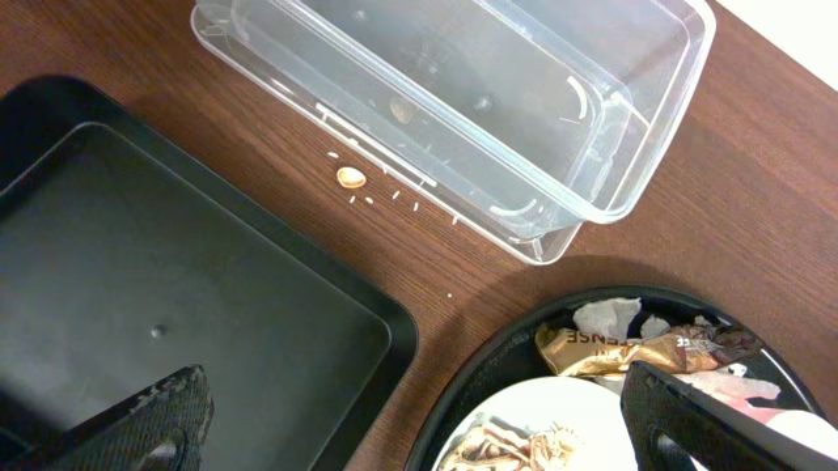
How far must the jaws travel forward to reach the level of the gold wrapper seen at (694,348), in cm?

15.2 centimetres

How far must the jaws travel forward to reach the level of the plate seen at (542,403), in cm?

13.5 centimetres

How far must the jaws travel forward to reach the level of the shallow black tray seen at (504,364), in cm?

15.8 centimetres

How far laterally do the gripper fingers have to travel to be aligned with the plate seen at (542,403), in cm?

right: 8.2 centimetres

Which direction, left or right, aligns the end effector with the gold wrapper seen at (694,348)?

right

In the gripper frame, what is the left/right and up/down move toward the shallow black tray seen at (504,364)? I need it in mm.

right: 59 millimetres / down: 140 millimetres

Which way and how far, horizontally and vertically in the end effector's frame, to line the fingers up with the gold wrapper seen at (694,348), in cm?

right: 18.5 centimetres / down: 12.1 centimetres

